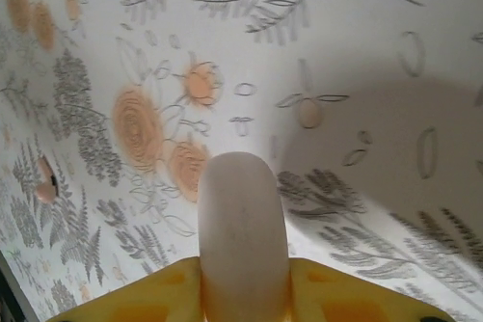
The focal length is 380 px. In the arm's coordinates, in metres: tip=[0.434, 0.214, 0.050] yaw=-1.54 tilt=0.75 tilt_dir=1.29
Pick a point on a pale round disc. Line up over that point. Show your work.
Pale round disc: pixel (46, 192)
Where the gripper would land: (320, 225)
Error right in the image ≈ -0.213 m
Error up in the image ≈ -0.040 m (measured parallel to the ground, though from here the point appears above the landing spot)
Image right, in the arm's axes = (cos(yaw), sin(yaw)) = (cos(-1.54), sin(-1.54)) = (0.031, -1.000)
Image up, in the arm's axes = (-sin(yaw), cos(yaw)) = (1.000, 0.031)
Move = error right * image right + error up * image up = -0.213 * (0.031, -1.000) + (-0.040) * (1.000, 0.031) = (-0.047, 0.212) m
Target = tip + move = (0.434, 0.214) + (-0.047, 0.212) = (0.387, 0.426) m
Length of the move = sqrt((-0.047)^2 + 0.212^2) = 0.217 m
Lined up before the move (within 0.02 m)? 0.217 >= 0.02, so no
